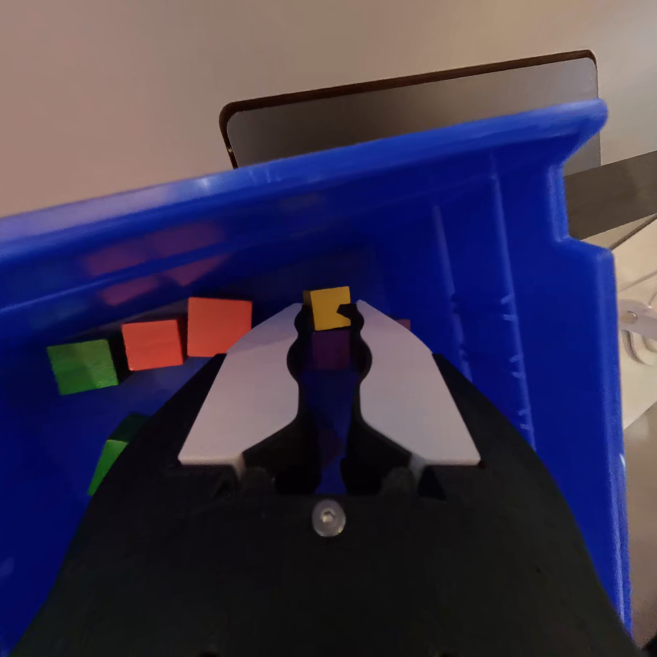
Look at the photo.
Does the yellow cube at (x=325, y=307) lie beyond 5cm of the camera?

yes

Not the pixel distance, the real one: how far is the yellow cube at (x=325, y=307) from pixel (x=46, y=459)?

It's about 14.3cm.

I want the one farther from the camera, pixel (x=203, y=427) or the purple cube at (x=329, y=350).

Probably the purple cube at (x=329, y=350).

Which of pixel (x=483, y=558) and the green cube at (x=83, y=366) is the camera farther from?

The green cube at (x=83, y=366) is the farther one.

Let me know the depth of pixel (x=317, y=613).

That's 3.9cm.

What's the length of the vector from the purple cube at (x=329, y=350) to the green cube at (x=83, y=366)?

Best guess: 10.0cm.

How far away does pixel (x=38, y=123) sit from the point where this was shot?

Maybe 11.1cm.

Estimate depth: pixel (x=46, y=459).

It's roughly 12.4cm from the lens.

